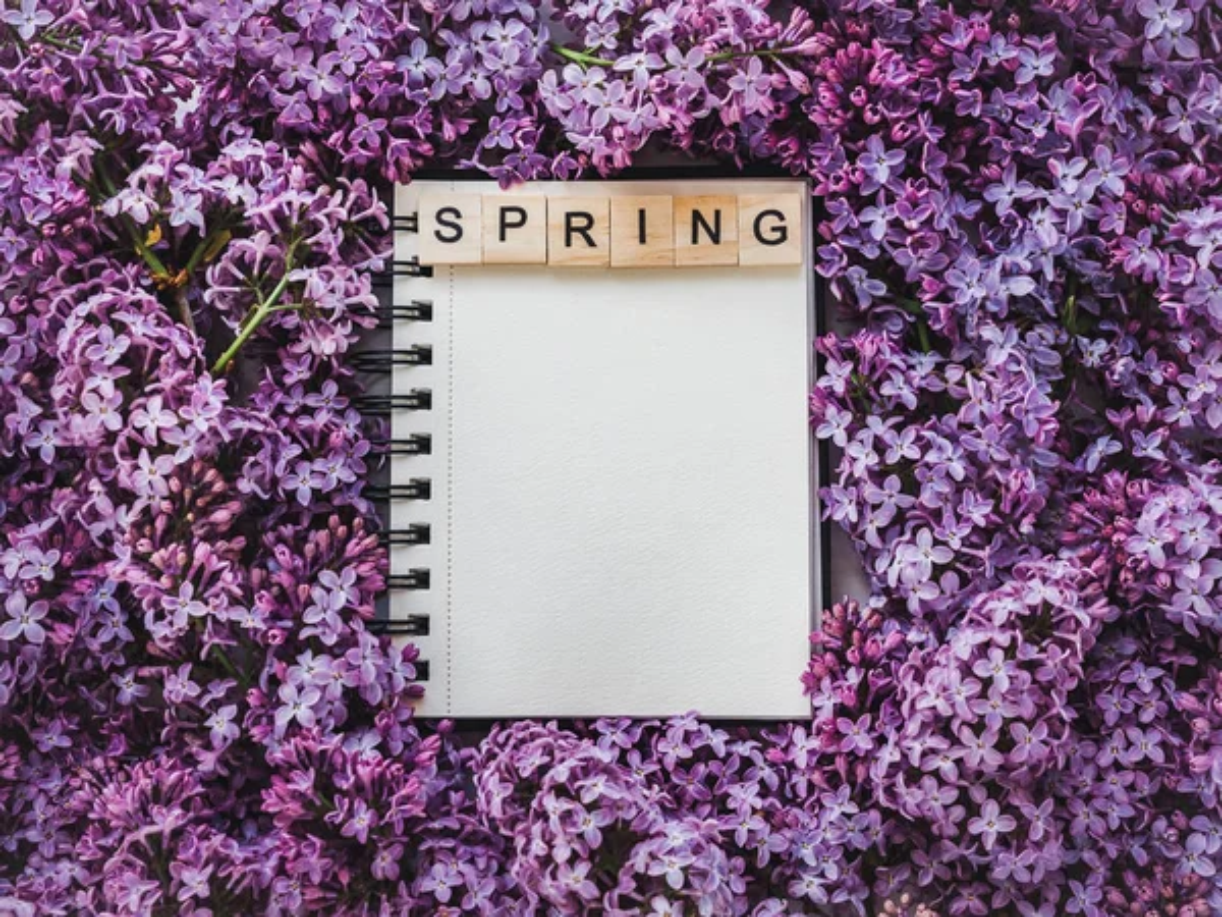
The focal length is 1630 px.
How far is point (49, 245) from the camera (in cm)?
44.4
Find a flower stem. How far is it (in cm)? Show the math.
Location: (255, 318)
Edge pixels: (214, 373), (292, 249)
Apparent size = √((292 - 214)² + (373 - 249)²) = 146 px
True size ≈ 3.9 cm
Distance from the camera = focal length × true size / apparent size = 1630 × 3.9 / 146 = 43.5 cm
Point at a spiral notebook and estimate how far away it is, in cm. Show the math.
Location: (601, 477)
Edge pixels: (552, 184), (642, 714)
Apparent size = √((642 - 552)² + (714 - 184)²) = 538 px
True size ≈ 15.0 cm
Distance from the camera = focal length × true size / apparent size = 1630 × 15.0 / 538 = 45.4 cm
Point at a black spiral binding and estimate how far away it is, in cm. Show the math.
Location: (404, 443)
Edge pixels: (400, 219), (420, 679)
Apparent size = √((420 - 400)² + (679 - 219)²) = 460 px
True size ≈ 12.9 cm
Distance from the camera = focal length × true size / apparent size = 1630 × 12.9 / 460 = 45.7 cm
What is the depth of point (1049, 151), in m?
0.447
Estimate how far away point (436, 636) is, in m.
0.451
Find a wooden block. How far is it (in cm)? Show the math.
Location: (770, 229)
Edge pixels: (764, 265), (774, 194)
Apparent size = √((774 - 764)² + (265 - 194)²) = 72 px
True size ≈ 2.0 cm
Distance from the camera = focal length × true size / apparent size = 1630 × 2.0 / 72 = 45.3 cm
